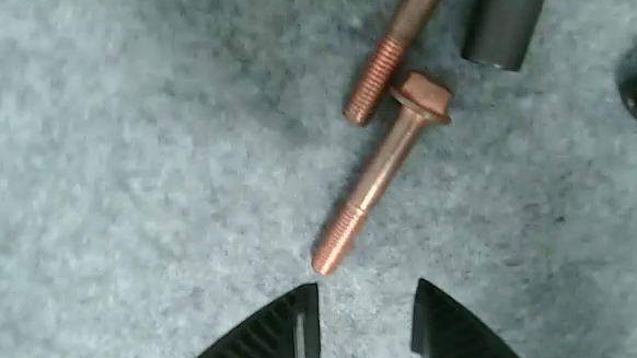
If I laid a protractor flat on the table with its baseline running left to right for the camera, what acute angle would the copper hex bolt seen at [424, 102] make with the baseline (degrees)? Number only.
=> 68
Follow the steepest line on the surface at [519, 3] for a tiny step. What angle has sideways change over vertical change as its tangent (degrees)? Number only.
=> 86
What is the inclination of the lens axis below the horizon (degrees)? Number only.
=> 71
